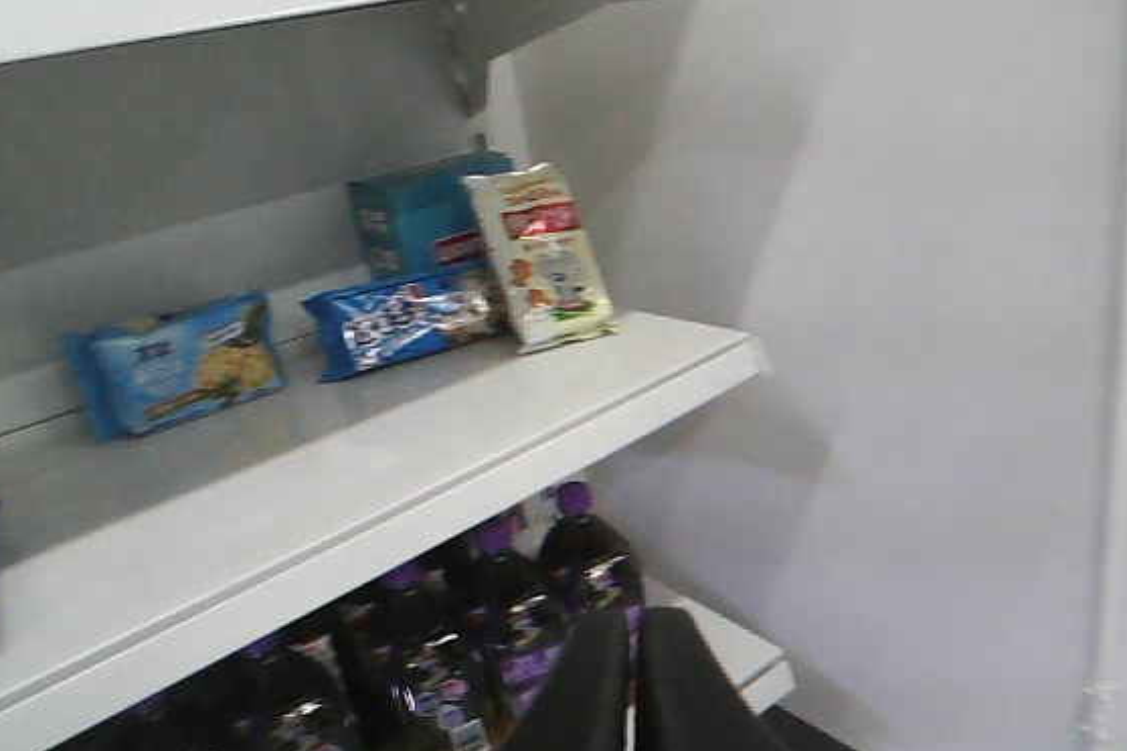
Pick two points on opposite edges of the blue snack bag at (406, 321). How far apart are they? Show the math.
Physical size: about 6.9 cm
Edges: (396, 280), (416, 357)
Size in pixels = sqrt((416 - 396)^2 + (357 - 280)^2) = 80 px
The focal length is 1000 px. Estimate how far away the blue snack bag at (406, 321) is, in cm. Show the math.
Distance from the camera = focal length * physical size / size in pixels = 1000 * 6.9 / 80 = 86.2 cm
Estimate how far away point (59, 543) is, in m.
0.648
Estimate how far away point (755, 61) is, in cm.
89.7
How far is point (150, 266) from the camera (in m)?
0.848
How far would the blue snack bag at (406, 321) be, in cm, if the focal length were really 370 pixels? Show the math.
Distance from the camera = focal length * physical size / size in pixels = 370 * 6.9 / 80 = 31.9 cm
